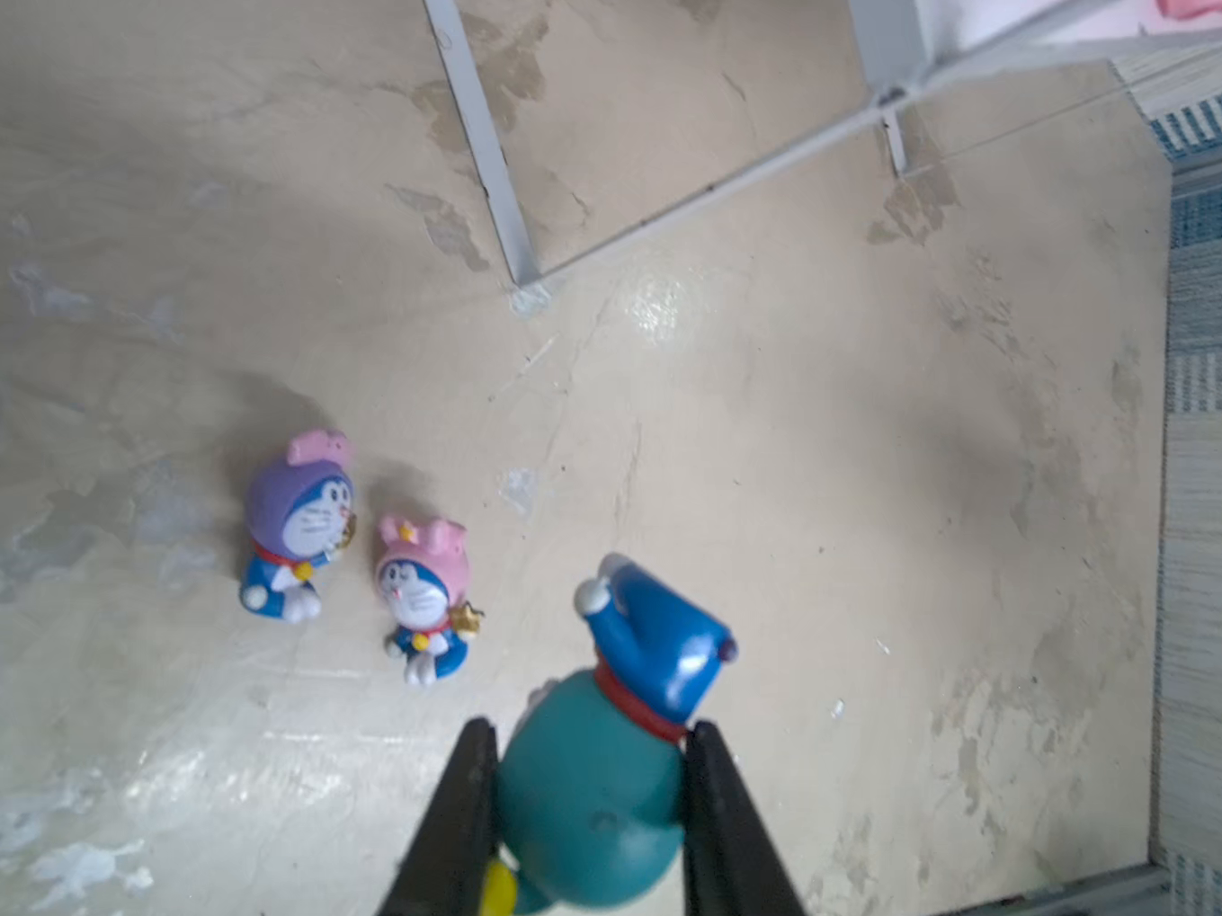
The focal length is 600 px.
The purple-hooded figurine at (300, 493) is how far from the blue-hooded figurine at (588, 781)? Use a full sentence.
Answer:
The blue-hooded figurine at (588, 781) and the purple-hooded figurine at (300, 493) are 12.3 cm apart.
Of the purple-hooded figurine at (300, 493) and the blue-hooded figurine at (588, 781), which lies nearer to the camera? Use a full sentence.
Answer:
Comparing how far the purple-hooded figurine at (300, 493) and the blue-hooded figurine at (588, 781) are from the camera, the nearer is the blue-hooded figurine.
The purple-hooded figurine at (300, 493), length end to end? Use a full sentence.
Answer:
Tip to tip, the purple-hooded figurine at (300, 493) measures about 5.1 cm.
